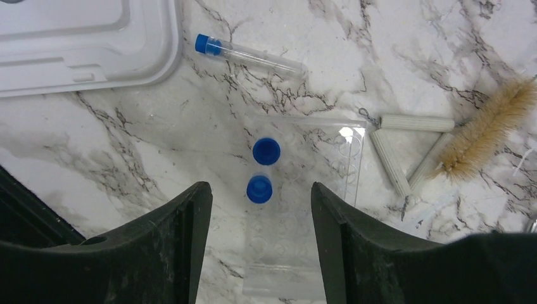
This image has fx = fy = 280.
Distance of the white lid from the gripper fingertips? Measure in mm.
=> 167 millimeters
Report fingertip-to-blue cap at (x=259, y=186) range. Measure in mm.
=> 14 millimeters
